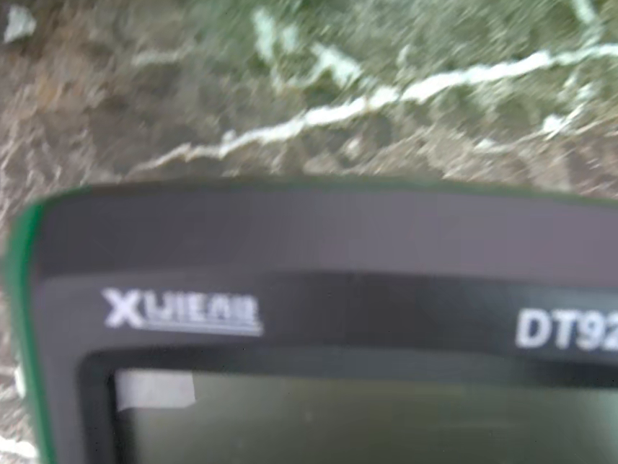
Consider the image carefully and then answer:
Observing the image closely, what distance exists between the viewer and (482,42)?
0.203m

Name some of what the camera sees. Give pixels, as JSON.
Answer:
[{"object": "multimeter", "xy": [396, 455]}]

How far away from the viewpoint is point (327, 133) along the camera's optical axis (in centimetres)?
20.3

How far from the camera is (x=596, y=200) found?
47 millimetres

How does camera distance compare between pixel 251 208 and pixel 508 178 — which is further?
pixel 508 178

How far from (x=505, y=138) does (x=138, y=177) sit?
0.495ft

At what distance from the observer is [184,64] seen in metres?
0.199

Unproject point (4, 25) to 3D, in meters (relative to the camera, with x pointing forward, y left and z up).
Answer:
(0.196, 0.103, 0.065)

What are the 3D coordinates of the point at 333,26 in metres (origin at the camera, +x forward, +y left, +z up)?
(0.200, -0.011, 0.073)

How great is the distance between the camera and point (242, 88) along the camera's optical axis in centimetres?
20.1

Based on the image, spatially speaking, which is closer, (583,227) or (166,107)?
(583,227)

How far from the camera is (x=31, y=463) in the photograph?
209 millimetres

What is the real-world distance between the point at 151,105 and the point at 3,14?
0.053 metres

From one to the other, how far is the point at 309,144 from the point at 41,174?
0.327ft

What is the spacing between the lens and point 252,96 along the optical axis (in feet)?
0.660

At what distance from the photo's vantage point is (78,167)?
0.201m

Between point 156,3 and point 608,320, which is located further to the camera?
point 156,3

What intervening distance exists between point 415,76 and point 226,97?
75mm
